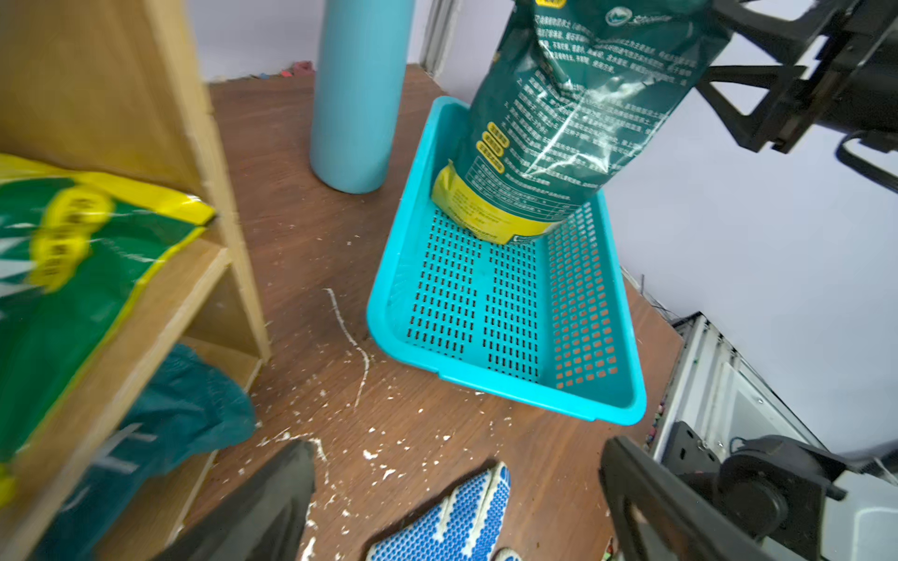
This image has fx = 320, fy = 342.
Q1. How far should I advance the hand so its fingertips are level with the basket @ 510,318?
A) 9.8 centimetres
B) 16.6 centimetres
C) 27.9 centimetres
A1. C

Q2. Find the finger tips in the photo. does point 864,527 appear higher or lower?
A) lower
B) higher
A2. A

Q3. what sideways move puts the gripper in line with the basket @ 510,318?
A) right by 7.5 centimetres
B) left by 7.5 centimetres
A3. A

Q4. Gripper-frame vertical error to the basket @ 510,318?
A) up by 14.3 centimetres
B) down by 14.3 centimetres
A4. B

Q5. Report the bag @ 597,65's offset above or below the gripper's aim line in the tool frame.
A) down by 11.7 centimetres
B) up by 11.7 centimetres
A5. B

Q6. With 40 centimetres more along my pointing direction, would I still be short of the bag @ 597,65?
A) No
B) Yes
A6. A

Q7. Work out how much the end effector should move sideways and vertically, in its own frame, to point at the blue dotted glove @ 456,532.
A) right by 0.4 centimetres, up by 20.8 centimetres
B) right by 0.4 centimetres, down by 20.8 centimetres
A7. B

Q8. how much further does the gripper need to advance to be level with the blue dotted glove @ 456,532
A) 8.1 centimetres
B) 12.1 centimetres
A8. A

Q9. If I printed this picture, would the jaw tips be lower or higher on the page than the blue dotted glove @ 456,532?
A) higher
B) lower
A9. A

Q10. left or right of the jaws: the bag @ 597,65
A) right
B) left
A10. A

